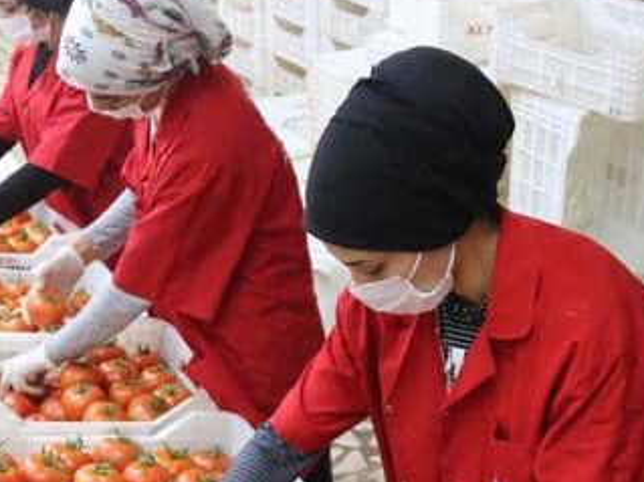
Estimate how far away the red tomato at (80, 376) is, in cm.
281.6
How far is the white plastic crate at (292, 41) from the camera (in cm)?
636.3
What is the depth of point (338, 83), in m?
4.809
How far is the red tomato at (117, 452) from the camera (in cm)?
247.3
